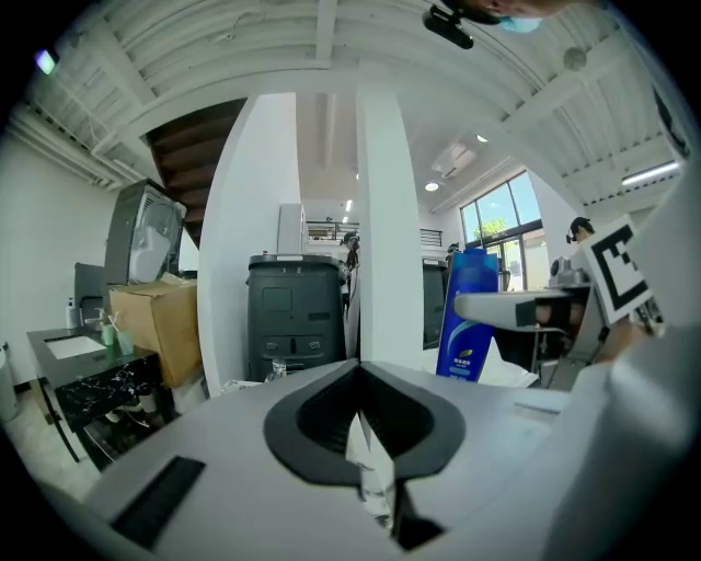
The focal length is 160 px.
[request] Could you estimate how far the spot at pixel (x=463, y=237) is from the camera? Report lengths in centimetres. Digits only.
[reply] 610.6
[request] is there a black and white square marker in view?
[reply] yes, there's one over on the right side.
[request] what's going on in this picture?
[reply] a fisheye view from a gripper shows a bright white room with exposed ceiling beams, a blue bottle, a big dark bin, a cardboard box and a sink counter.
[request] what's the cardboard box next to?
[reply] it's next to the dark counter with the sink.
